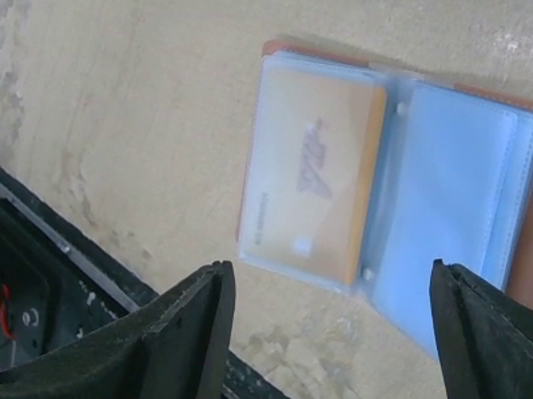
**Question:** Length of the yellow-gold card?
**Answer:** 8.9 cm

